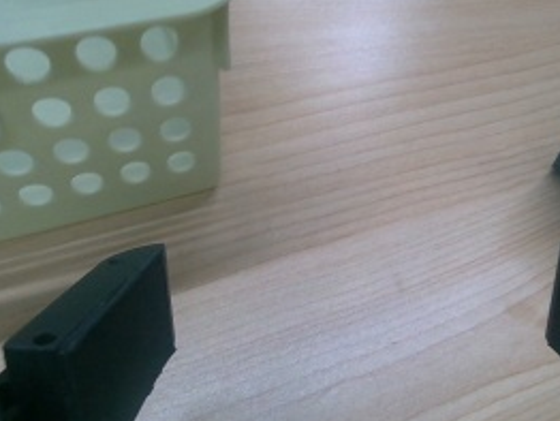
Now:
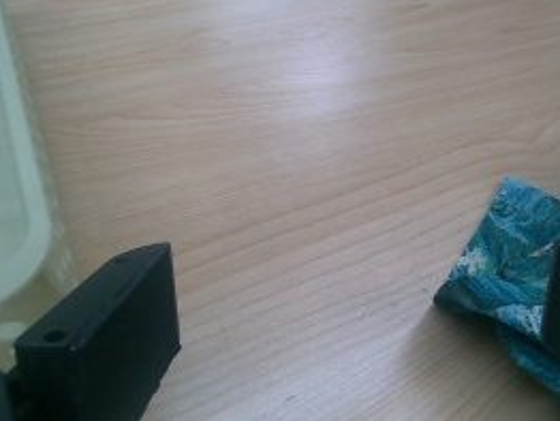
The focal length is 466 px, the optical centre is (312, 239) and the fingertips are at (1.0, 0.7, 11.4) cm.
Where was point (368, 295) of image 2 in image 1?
[481, 158]
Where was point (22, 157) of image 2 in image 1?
out of view
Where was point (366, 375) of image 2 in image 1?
[484, 225]
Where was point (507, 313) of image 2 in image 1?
out of view
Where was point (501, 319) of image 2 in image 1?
out of view
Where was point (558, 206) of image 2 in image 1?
out of view
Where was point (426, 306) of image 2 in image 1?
[542, 173]
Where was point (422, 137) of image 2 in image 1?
[529, 28]
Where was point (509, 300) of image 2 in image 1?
out of view
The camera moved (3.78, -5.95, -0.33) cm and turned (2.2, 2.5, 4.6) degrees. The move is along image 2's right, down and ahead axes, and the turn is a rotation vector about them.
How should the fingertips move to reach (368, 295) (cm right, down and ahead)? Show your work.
In image 1: (481, 158)
Lens distortion: small
Without the rotation = (481, 158) rotated by (-2.2, -2.5, -4.6) degrees = (451, 165)
Parallax in y = 165 - 295 = -130 px
Pixels from centre = 165 - 239 = -74 px
Depth = (focal length · move down - pixels from centre · move ahead) / parallax = (466 · (-5.95) - (-74) · (-0.33)) / (-130) = (-2772.7 - 24.42) / (-130) = -2797.12 / (-130) = 21.5 cm
Right of the camera = (x - centre x) · depth / focal length = (368 - 312) · 21.5 / 466 = 2.6 cm
Down from the camera = (y - centre y) · depth / focal length = (295 - 239) · 21.5 / 466 = 2.6 cm
Offset = (right, down, depth) - fingertips = (2.6, 2.6, 21.5) - (1.0, 0.7, 11.4) = (1.6, 1.9, 10.1) cm
Between the fingers? no
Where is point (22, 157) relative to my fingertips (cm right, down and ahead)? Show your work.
In image 1: out of view, so can't triangulate
Estimated depth ≈ 12.8 cm
Right of the camera = (x - centre x) · depth / focal length = (22 - 312) · 12.8 / 466 = -8.0 cm
Down from the camera = (y - centre y) · depth / focal length = (157 - 239) · 12.8 / 466 = -2.3 cm
Offset = (right, down, depth) - fingertips = (-8.0, -2.3, 12.8) - (1.0, 0.7, 11.4) = (-9.0, -3.0, 1.4) cm
Between the fingers? no
